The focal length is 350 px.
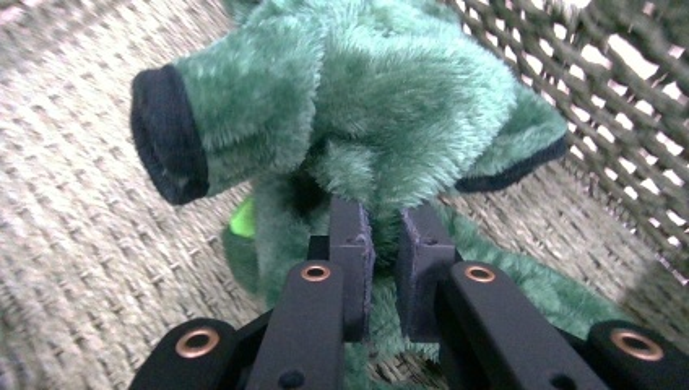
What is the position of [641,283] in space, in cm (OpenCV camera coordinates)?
(13.7, 4.1, 16.2)

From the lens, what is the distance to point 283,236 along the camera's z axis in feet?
0.38

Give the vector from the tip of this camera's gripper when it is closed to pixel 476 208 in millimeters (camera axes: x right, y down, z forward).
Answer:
(56, -1, 61)

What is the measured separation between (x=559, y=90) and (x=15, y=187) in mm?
272

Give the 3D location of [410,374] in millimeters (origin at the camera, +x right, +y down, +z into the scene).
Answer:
(29, 80, 157)

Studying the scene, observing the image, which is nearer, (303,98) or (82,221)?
(303,98)

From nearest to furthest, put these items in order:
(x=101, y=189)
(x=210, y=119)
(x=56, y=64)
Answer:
(x=210, y=119)
(x=101, y=189)
(x=56, y=64)

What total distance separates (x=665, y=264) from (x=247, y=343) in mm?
195

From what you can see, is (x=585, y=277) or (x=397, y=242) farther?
(x=585, y=277)

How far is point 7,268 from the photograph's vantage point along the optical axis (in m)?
0.17

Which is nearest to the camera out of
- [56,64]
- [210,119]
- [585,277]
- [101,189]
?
[210,119]

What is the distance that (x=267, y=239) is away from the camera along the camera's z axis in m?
0.12

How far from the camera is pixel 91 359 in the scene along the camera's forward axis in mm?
160

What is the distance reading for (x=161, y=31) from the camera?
21.0cm

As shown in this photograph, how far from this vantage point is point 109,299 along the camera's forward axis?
168 millimetres

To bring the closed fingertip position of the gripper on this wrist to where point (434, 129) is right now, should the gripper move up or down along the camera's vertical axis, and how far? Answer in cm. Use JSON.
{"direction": "up", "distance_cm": 2.5}

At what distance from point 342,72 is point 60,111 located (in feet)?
0.62

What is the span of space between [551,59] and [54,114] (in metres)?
0.25

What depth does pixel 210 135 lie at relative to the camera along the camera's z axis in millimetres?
89

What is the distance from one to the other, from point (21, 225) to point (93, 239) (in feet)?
0.13

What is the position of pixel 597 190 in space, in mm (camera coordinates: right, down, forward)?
(123, -2, 170)

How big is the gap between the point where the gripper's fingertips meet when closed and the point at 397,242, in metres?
0.02

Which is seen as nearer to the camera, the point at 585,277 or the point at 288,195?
the point at 288,195

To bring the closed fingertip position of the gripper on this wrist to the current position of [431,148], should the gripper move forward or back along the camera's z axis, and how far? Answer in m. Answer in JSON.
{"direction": "back", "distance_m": 0.021}

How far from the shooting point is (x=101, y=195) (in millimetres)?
183

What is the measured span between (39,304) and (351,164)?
174 mm

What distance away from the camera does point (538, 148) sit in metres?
0.10
